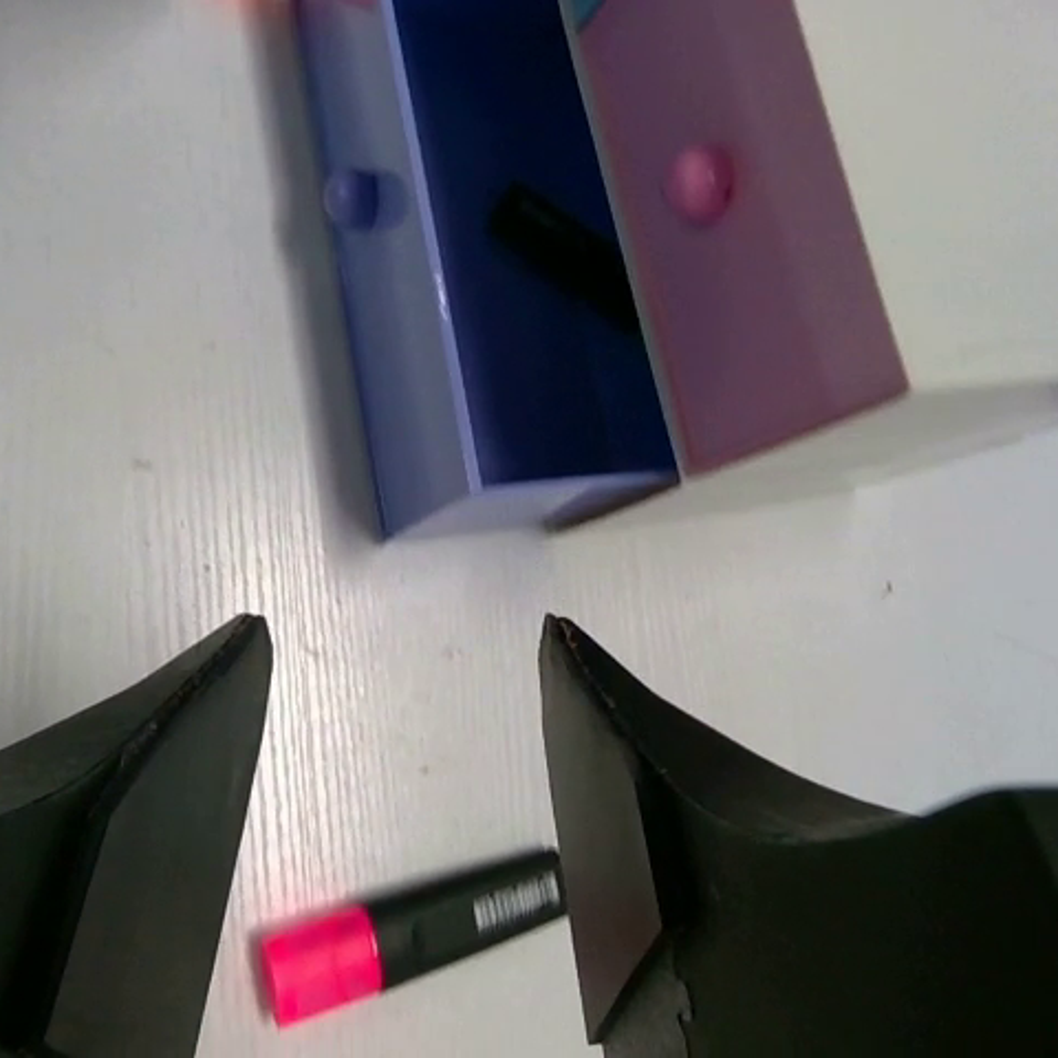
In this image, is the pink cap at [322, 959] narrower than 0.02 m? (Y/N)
N

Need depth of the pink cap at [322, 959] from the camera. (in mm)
256 mm

